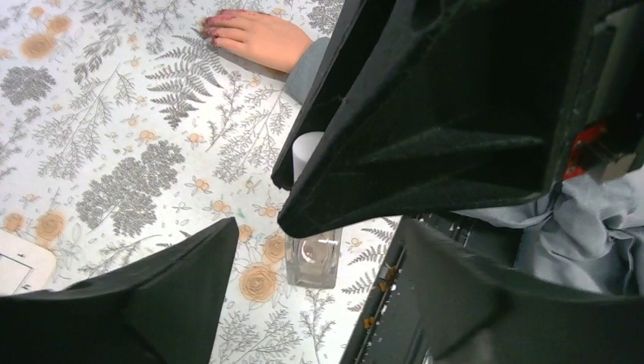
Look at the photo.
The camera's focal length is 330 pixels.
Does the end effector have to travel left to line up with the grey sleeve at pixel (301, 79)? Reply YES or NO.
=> YES
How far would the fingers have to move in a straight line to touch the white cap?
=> about 5.6 cm
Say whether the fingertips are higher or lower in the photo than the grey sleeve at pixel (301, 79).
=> lower
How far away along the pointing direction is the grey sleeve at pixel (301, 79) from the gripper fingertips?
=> about 27.5 cm
